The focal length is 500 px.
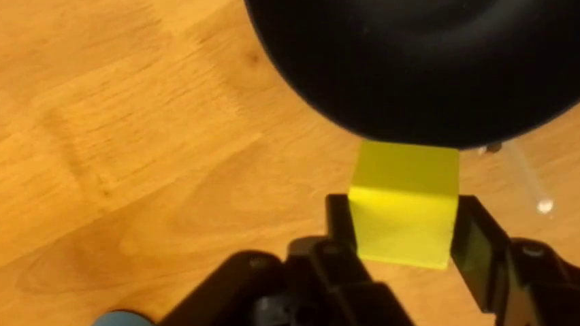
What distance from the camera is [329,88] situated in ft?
0.792

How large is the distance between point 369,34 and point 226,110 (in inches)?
3.91

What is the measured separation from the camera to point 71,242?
14.78 inches

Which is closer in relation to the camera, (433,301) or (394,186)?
(394,186)

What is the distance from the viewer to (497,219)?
1.061 ft

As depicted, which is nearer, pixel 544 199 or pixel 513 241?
pixel 513 241

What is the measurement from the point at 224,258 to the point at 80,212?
0.352ft

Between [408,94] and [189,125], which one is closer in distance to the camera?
[408,94]

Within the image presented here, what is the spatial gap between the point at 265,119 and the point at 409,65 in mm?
94

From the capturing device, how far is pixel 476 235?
14.4 centimetres

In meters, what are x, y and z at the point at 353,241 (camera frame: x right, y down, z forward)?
(0.017, 0.021, 0.134)

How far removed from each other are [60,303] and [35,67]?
0.196m

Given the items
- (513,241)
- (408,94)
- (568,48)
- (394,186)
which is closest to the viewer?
(513,241)

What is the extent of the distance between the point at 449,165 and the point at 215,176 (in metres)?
0.200

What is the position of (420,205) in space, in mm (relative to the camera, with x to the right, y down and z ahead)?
(41, 13, 155)

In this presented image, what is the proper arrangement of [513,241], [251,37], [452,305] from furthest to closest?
[452,305], [251,37], [513,241]

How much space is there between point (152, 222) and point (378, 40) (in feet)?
0.664

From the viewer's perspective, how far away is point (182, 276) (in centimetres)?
37.9

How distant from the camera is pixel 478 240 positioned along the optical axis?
0.141 metres

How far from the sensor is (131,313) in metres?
0.398

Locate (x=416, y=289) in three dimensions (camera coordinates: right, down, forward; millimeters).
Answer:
(93, 92, 360)

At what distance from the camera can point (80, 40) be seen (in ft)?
0.990

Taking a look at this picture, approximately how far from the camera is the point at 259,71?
297 millimetres
